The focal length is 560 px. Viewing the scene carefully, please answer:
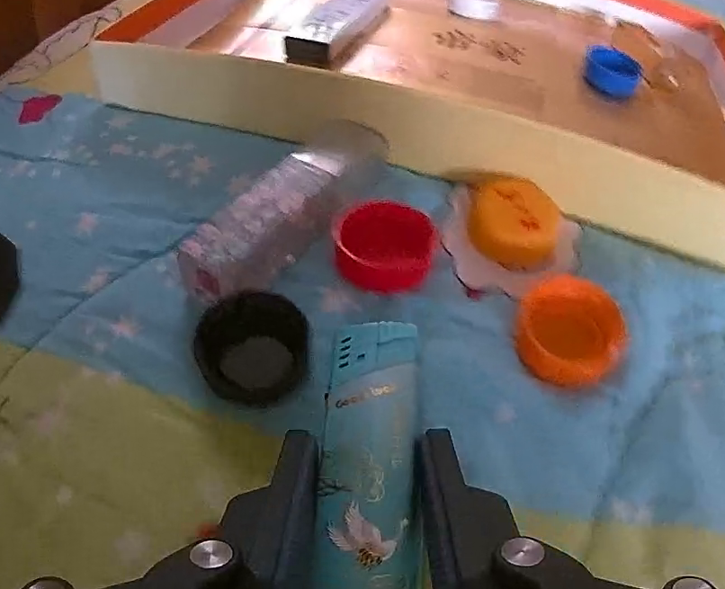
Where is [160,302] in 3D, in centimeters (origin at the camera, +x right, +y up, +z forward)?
(-5.9, -0.2, 15.5)

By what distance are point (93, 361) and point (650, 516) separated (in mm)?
153

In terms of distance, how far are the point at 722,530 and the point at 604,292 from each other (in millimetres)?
75

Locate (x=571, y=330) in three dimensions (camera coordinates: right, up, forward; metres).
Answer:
(0.057, -0.010, 0.144)

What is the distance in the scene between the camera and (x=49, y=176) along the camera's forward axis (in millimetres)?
188

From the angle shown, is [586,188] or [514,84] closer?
[586,188]

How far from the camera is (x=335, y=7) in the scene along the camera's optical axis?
0.845ft

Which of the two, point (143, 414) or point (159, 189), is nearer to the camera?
point (143, 414)

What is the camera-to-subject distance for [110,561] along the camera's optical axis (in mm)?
106

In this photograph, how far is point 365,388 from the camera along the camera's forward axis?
128mm

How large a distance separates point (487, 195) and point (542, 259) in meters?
0.027

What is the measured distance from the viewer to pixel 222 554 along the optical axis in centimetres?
7.6

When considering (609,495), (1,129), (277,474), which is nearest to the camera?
(277,474)

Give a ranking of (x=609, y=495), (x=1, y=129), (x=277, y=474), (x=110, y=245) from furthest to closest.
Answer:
(x=1, y=129), (x=110, y=245), (x=609, y=495), (x=277, y=474)

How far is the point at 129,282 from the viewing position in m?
0.158

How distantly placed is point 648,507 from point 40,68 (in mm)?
324

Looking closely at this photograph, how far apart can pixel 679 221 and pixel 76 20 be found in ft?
1.109

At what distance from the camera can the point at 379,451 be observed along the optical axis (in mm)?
117

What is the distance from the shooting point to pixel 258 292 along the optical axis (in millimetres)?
143

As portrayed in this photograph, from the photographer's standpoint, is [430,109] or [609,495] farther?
[430,109]

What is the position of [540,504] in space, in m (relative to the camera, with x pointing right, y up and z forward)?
(0.042, -0.050, 0.120)

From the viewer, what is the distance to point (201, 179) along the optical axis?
18.9 cm

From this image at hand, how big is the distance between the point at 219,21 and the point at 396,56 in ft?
0.348
